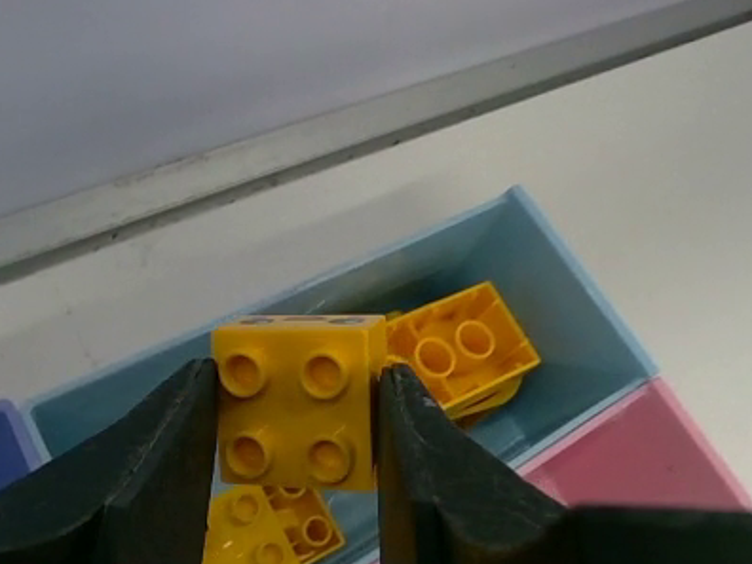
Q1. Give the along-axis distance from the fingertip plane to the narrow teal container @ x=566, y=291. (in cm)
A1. 6.9 centimetres

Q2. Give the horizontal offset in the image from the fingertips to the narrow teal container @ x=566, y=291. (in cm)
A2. 8.4 centimetres to the right

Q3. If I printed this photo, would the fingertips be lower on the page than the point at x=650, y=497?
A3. no

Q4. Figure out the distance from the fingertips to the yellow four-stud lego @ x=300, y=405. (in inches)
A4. 0.4 inches

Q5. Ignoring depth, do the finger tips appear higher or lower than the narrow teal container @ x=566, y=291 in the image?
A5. lower

